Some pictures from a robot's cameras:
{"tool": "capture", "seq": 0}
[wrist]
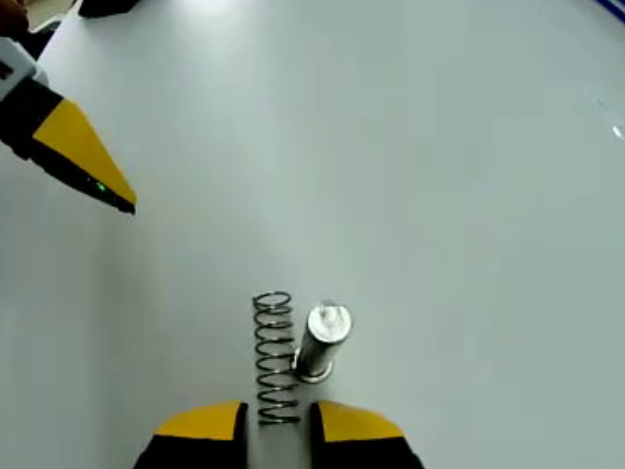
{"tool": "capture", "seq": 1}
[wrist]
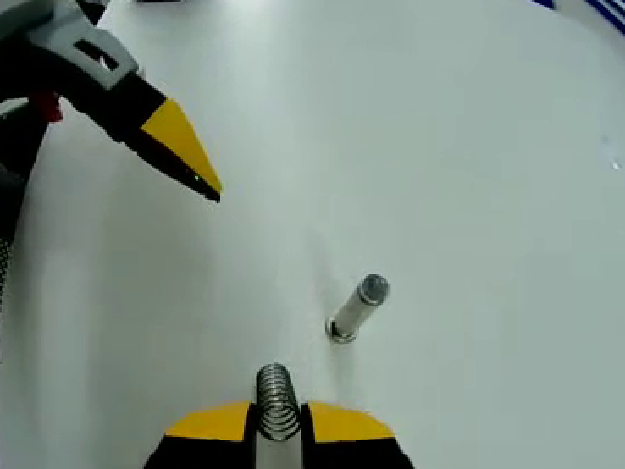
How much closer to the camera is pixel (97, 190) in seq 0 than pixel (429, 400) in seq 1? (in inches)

2.4

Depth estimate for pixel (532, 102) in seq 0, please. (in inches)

10.1

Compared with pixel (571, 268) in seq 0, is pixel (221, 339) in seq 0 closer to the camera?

Yes.

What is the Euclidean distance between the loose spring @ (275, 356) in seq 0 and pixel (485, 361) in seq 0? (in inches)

3.7

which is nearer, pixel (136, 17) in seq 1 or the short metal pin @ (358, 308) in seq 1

short metal pin @ (358, 308) in seq 1

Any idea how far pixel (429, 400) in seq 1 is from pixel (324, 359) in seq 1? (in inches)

2.4

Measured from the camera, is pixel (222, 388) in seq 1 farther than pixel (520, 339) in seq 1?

No.

